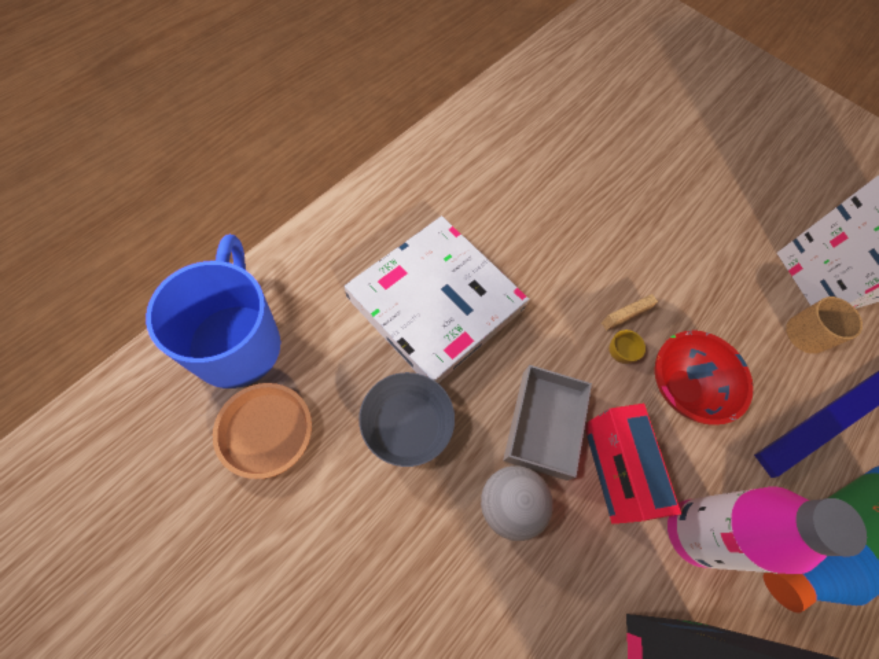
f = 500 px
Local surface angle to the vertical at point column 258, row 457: 90°
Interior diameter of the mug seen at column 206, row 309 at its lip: 76mm
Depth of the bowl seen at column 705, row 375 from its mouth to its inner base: 31mm
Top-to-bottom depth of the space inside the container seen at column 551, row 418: 21mm
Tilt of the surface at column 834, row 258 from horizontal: 90°
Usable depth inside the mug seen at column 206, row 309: 68mm
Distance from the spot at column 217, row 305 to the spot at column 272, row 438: 127mm
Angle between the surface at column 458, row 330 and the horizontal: 0°
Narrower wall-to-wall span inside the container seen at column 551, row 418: 52mm
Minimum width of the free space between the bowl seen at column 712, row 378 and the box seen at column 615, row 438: 35mm
